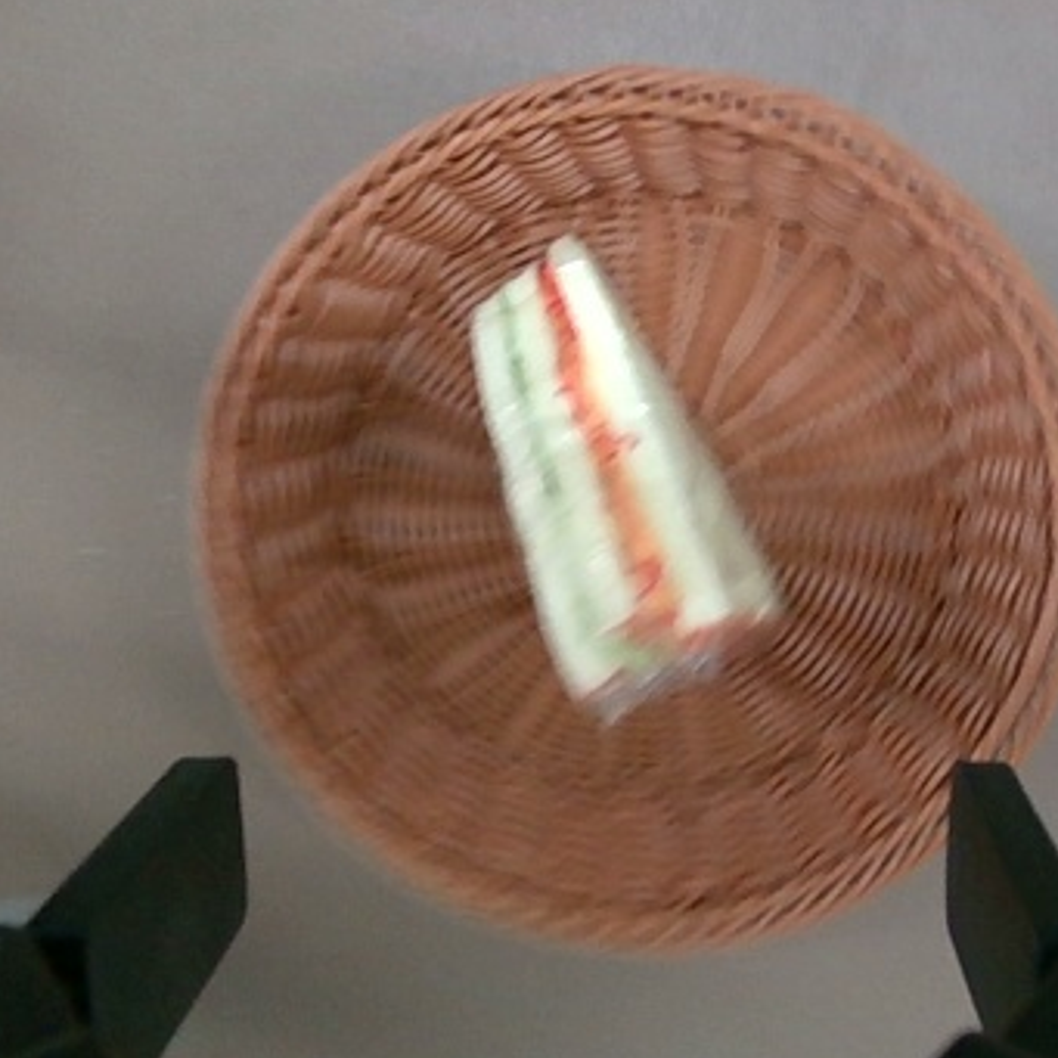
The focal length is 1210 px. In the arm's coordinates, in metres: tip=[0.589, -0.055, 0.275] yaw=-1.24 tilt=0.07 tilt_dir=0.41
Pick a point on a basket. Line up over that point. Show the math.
Basket: pixel (935, 349)
Spot straight below the gripper: (649, 527)
Error right in the image ≈ 0.095 m
Error up in the image ≈ 0.043 m
Image right, in the arm's axes = (cos(yaw), sin(yaw)) = (cos(-1.24), sin(-1.24)) = (0.325, -0.946)
Image up, in the arm's axes = (-sin(yaw), cos(yaw)) = (0.946, 0.325)
Move = error right · image right + error up · image up = 0.095 · (0.325, -0.946) + 0.043 · (0.946, 0.325) = (0.072, -0.076) m
New position = tip + move = (0.589, -0.055) + (0.072, -0.076) = (0.661, -0.131) m
Distance to move = √(0.072² + (-0.076)²) = 0.105 m
Lined up to begin with (within 0.02 m)? 0.105 ≥ 0.02, so no
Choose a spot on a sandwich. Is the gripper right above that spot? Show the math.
Sandwich: pixel (609, 488)
Spot straight below the gripper: (649, 527)
Error right in the image ≈ -0.012 m
Error up in the image ≈ 0.009 m
Image right, in the arm's axes = (cos(yaw), sin(yaw)) = (cos(-1.24), sin(-1.24)) = (0.325, -0.946)
Image up, in the arm's axes = (-sin(yaw), cos(yaw)) = (0.946, 0.325)
Move = error right · image right + error up · image up = -0.012 · (0.325, -0.946) + 0.009 · (0.946, 0.325) = (0.005, 0.014) m
New position = tip + move = (0.589, -0.055) + (0.005, 0.014) = (0.594, -0.041) m
Distance to move = √(0.005² + 0.014²) = 0.015 m
Lined up (within 0.02 m)? 0.015 < 0.02, so yes
